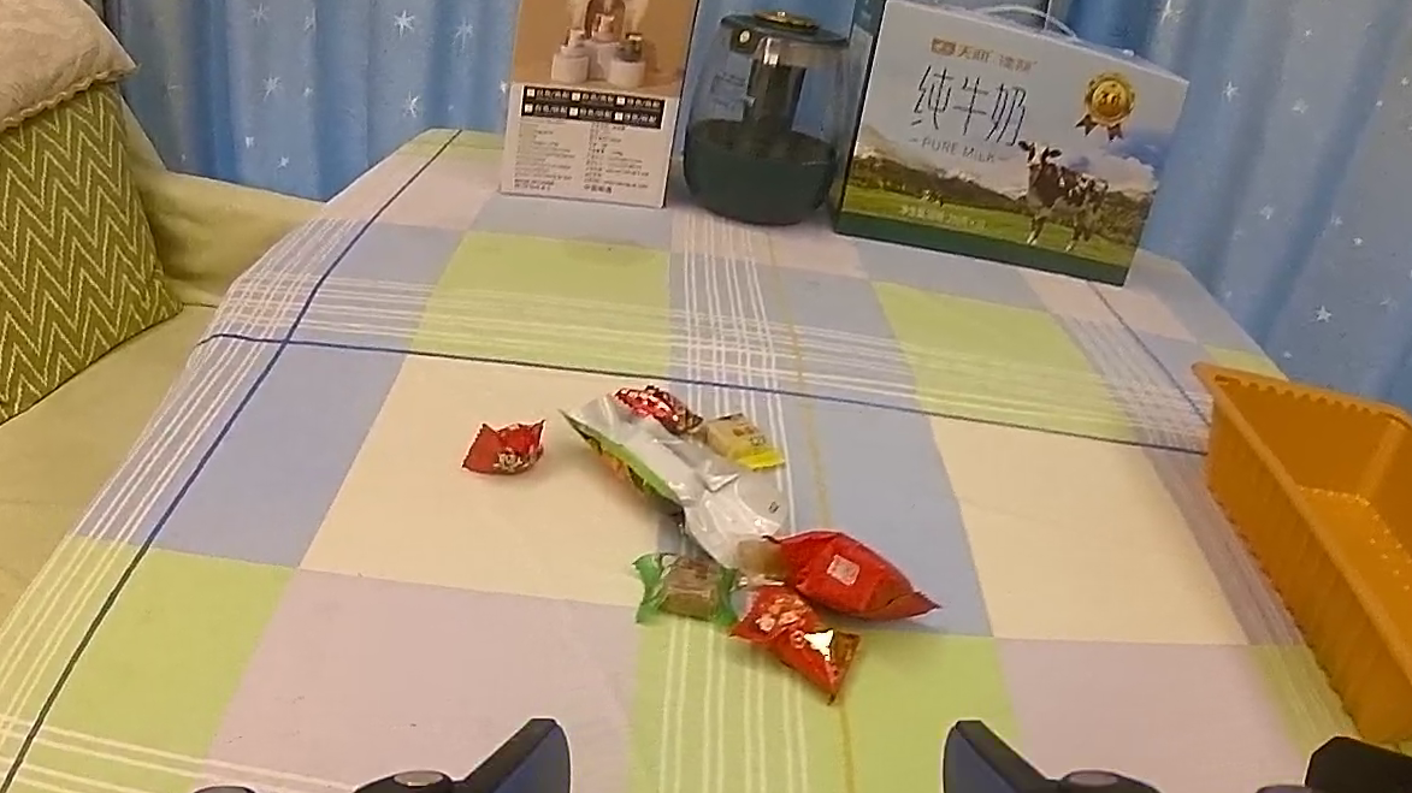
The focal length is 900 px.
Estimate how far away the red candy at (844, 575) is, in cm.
36.6
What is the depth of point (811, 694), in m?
0.333
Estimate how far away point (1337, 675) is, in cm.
37.4
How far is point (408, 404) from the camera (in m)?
0.427
